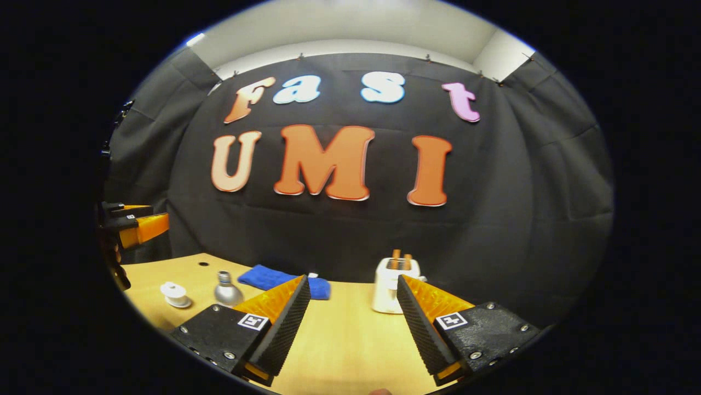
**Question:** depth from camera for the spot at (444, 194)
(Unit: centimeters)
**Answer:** 62.3 cm

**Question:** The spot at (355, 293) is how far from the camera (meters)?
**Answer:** 0.548 m

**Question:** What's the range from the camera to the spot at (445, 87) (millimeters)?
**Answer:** 604 mm

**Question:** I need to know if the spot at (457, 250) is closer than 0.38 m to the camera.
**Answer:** no

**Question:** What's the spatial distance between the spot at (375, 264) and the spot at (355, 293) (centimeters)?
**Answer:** 14.7 cm

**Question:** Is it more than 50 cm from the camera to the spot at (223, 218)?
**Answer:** yes

